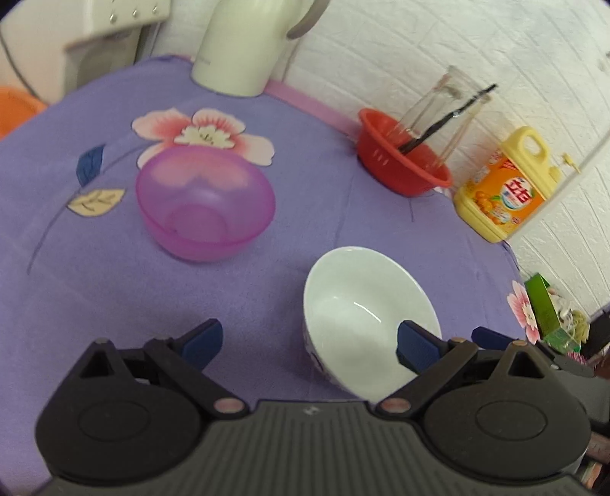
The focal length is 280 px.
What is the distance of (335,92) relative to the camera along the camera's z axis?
0.475 m

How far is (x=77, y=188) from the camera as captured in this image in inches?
6.69

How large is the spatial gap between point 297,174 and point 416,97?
0.321 m

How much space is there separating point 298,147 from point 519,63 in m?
0.469

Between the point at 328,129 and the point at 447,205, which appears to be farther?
the point at 447,205

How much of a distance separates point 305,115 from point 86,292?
42.2cm

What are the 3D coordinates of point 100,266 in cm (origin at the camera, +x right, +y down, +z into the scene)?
(-14.6, 0.8, 15.3)

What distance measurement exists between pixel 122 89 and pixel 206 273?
0.303 metres

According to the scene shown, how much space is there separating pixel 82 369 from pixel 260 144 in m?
0.312

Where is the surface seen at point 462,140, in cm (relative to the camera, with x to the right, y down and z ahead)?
(30.4, -23.3, 49.5)

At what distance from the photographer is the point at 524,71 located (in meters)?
0.350

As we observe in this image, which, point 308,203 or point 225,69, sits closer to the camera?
point 308,203

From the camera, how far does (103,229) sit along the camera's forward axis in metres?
0.168

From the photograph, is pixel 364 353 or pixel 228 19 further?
pixel 228 19

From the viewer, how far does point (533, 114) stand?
15.96 inches

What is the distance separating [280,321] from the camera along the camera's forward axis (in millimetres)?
201

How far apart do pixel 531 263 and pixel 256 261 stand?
844mm

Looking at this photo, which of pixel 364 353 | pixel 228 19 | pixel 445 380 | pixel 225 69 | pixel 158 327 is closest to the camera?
pixel 445 380

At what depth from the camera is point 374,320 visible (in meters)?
0.222

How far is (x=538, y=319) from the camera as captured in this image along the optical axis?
637mm

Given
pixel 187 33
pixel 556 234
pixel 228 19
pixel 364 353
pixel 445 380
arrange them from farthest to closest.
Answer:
pixel 556 234, pixel 187 33, pixel 228 19, pixel 364 353, pixel 445 380

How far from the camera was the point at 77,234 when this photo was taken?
0.153 meters

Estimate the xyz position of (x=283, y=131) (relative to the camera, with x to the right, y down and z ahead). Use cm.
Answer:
(-4.3, -16.9, 36.9)
